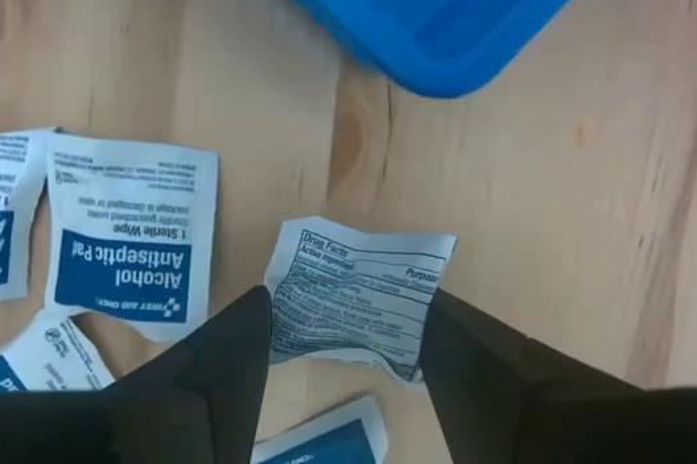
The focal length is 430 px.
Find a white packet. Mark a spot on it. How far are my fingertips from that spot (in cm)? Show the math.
Where the fingertips would meet: at (348, 302), depth: about 10.9 cm
White packet: at (131, 189), depth: about 10.8 cm
Forward = object depth - fingertip depth = 10.8 - 10.9 = -0.1 cm
Right of the fingertips: about -5.5 cm
Down from the fingertips: about -2.9 cm
Distance = sqrt(forward^2 + right^2 + down^2) = sqrt((-0.1)^2 + (-5.5)^2 + (-2.9)^2) = 6.2 cm
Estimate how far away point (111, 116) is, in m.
0.114
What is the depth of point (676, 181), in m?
0.110
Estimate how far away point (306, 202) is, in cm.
11.3
